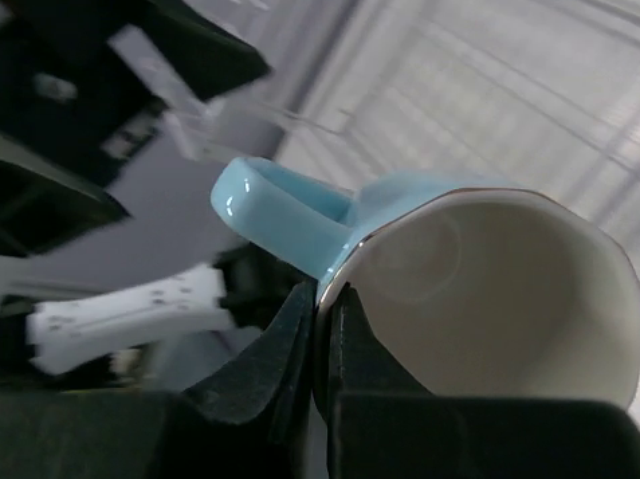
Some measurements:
distance from camera to the spot at (380, 360)?

approximately 3.5 inches

So how far away from us is the mug wall at pixel (497, 299) in this picture?

approximately 6.6 inches

Checking: how far is the spot at (439, 273) from the mug wall at pixel (497, 299)?

approximately 0.8 inches

Of the spot at (498, 16) and the spot at (356, 212), which sits deeper in the scene?

the spot at (498, 16)

I'd like the distance from the camera to the spot at (439, 273).

approximately 7.1 inches

what depth is the spot at (530, 381) at

approximately 6.3 inches

In this picture, how far from the camera is the spot at (498, 103)?

approximately 20.4 inches

